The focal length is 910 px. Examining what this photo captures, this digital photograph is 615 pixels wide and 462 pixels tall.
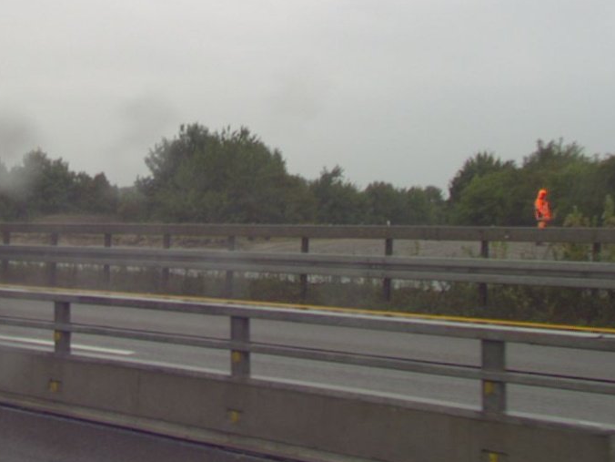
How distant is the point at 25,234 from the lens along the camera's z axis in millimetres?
14176

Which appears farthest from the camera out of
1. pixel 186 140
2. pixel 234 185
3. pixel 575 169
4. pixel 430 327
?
pixel 186 140

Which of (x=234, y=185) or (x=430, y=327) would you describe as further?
(x=234, y=185)

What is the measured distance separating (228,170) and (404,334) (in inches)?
2212

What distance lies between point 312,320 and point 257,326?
898 millimetres

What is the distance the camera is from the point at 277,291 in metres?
14.8

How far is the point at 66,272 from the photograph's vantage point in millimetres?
16737

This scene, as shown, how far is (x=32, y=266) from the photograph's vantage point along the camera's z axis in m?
14.5

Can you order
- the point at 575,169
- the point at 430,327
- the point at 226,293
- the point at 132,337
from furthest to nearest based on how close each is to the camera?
the point at 575,169 > the point at 226,293 > the point at 430,327 > the point at 132,337

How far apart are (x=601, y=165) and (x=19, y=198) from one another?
48.3 m

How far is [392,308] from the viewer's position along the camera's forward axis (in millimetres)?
13291

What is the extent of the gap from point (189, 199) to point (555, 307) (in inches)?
2089

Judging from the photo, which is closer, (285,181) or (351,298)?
(351,298)

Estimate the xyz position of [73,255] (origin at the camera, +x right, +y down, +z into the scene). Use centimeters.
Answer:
(-417, 44, 1589)

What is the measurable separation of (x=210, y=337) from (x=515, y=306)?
4750mm

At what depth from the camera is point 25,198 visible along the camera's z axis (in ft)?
46.9

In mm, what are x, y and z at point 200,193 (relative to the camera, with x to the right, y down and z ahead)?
(-7737, -2606, 66135)

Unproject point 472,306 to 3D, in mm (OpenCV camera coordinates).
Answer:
(2102, 960, 12921)

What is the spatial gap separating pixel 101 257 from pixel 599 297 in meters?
7.82

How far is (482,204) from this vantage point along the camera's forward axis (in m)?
70.3

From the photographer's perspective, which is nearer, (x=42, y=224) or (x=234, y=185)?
(x=42, y=224)

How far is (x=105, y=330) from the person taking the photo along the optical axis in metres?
10.7

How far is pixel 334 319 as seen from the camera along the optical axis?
11939 millimetres
